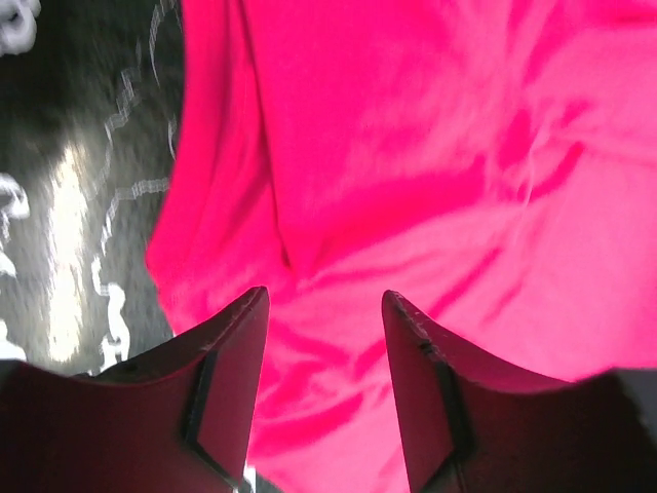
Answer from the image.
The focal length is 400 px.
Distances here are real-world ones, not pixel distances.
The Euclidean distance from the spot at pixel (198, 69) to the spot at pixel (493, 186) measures 175 mm.
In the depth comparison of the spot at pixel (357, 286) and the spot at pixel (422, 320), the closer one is the spot at pixel (422, 320).
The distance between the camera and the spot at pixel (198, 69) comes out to 179 mm.
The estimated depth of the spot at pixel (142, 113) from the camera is 178 mm.
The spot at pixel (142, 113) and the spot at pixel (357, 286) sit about 146 mm from each other.
